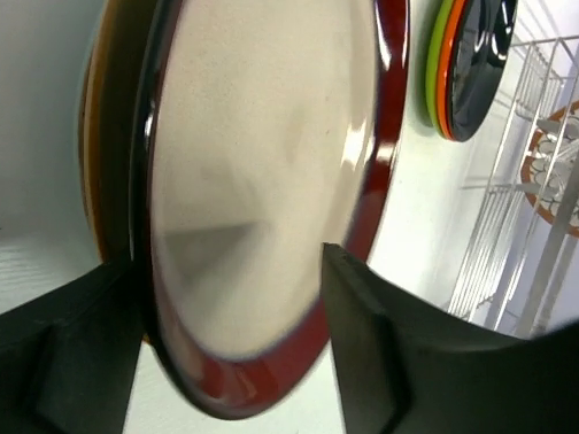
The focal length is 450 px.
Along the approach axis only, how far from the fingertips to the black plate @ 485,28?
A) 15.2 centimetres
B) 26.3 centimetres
B) 26.3 centimetres
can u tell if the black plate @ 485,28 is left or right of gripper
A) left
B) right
B) right
